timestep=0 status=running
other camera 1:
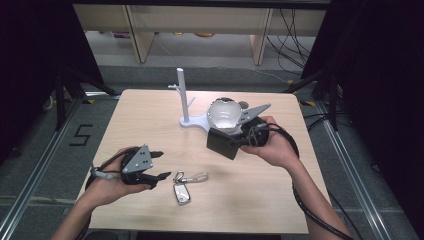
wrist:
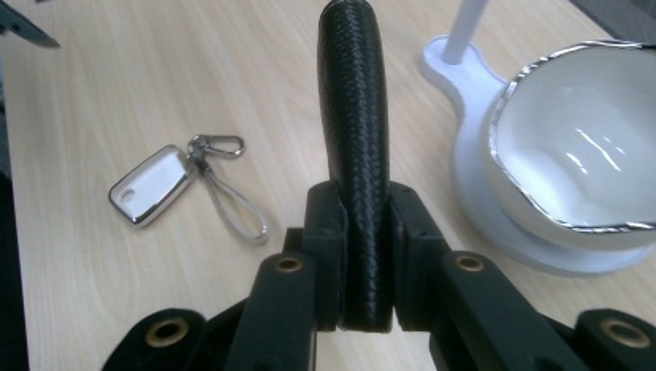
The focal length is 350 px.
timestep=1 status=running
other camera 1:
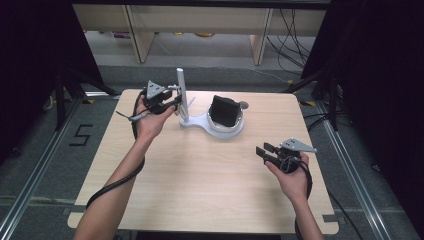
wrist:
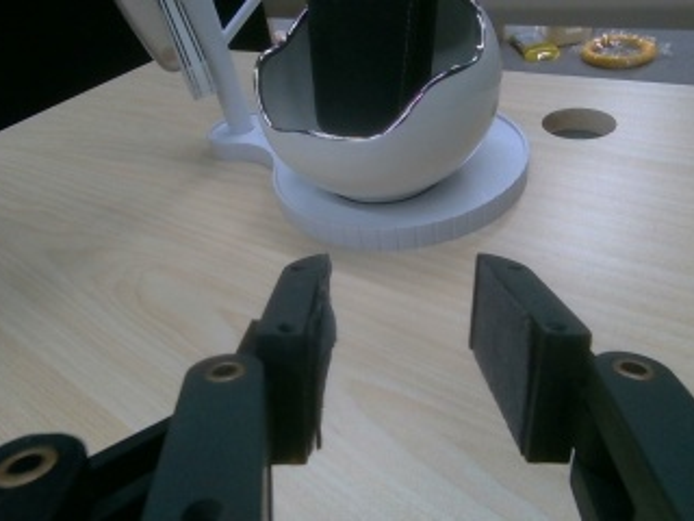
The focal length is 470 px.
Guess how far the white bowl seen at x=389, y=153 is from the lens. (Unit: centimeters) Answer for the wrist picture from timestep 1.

about 22.3 centimeters

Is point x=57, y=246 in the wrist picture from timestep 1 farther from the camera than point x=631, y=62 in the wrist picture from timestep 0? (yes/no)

yes

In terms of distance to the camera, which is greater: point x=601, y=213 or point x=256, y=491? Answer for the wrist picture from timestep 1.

point x=601, y=213

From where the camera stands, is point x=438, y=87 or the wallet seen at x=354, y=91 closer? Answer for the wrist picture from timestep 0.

the wallet seen at x=354, y=91

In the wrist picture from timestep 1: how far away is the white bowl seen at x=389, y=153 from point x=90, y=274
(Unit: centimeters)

about 20.1 centimeters

